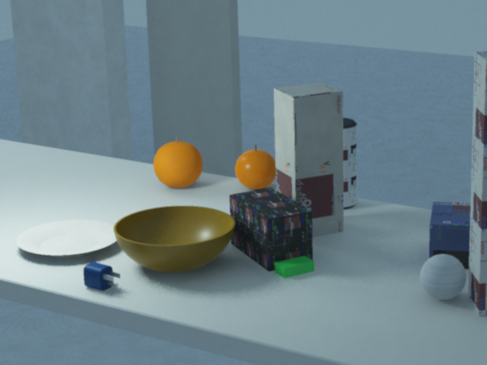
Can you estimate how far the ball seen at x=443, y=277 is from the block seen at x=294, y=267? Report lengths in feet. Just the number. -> 0.7
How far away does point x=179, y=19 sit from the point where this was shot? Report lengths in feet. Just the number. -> 14.1
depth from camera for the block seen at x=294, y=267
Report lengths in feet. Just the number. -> 5.3
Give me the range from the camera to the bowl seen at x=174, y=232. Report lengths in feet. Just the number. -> 5.6
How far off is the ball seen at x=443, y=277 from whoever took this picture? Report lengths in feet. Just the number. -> 4.9
